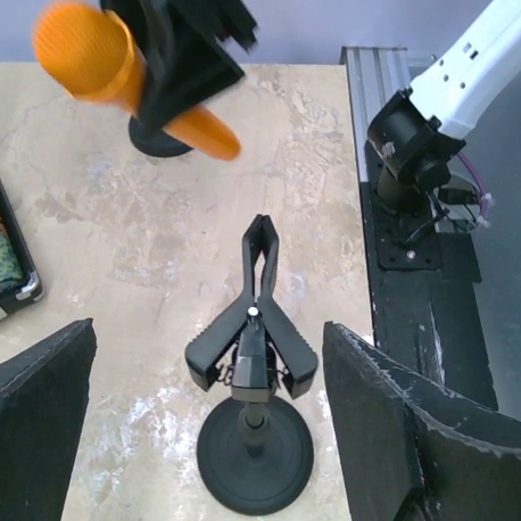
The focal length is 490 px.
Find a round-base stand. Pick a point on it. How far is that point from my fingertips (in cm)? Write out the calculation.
Where the fingertips would meet: pixel (207, 332), depth ≈ 14.8 cm
Round-base stand: pixel (255, 484), depth ≈ 44.1 cm
Ahead = object depth − fingertip depth = 44.1 − 14.8 = 29.3 cm
Right of the fingertips ≈ 2.7 cm
Down from the fingertips ≈ 18.6 cm
Distance = √(ahead² + right² + down²) = √(29.3² + 2.7² + 18.6²) = 34.8 cm
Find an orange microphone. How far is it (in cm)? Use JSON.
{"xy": [87, 55], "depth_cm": 24.7}
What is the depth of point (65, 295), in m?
0.559
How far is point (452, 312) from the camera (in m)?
0.526
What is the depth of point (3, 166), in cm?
66.4
